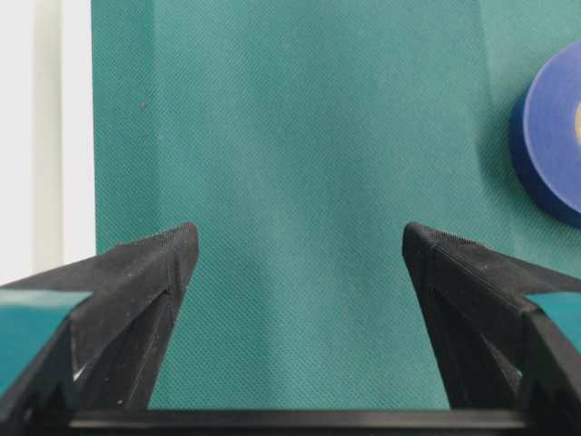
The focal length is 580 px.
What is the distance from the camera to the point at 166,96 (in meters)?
0.24

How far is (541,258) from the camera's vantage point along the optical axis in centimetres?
22.2

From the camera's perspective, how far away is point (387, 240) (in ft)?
0.74

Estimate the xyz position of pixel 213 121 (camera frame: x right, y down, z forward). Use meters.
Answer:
(-0.028, -0.039, 0.241)

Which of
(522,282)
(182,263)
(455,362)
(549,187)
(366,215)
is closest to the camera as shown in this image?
(522,282)

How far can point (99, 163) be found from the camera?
23.9 cm

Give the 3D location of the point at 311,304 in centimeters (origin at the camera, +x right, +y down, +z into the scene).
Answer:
(1.2, 3.5, 22.3)

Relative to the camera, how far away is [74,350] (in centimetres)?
9.7

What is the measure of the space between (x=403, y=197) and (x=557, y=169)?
0.06 meters

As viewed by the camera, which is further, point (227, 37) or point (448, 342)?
point (227, 37)

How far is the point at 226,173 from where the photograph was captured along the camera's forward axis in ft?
0.77

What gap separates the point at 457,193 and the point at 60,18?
7.27 inches

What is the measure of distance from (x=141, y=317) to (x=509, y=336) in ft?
0.28

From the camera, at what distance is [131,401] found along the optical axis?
12.4 cm

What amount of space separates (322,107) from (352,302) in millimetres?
81

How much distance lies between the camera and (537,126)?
0.694ft

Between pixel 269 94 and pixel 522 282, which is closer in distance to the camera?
pixel 522 282

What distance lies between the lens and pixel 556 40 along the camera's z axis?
0.785 ft

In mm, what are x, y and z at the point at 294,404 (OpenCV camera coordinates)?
(5, 71, 216)

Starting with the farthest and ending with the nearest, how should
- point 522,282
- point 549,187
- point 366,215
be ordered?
1. point 366,215
2. point 549,187
3. point 522,282

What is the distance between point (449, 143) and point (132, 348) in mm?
154

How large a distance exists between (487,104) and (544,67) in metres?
0.03

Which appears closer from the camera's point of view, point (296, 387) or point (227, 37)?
point (296, 387)
